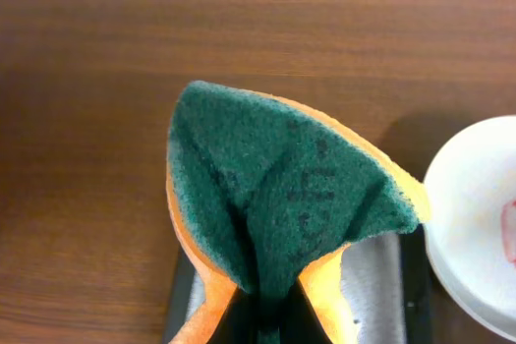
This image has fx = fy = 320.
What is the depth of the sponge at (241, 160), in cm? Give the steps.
Physical span ~ 6.2 cm
Opposite edges: (181, 94), (329, 257)
Span in pixels = sqrt((329 - 181)**2 + (257 - 94)**2) = 220 px
Depth = focal length * physical span / span in pixels = 320 * 6.2 / 220 = 9.0 cm
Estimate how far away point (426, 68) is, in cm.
37.5
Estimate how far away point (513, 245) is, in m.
0.279
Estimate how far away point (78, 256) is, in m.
0.277
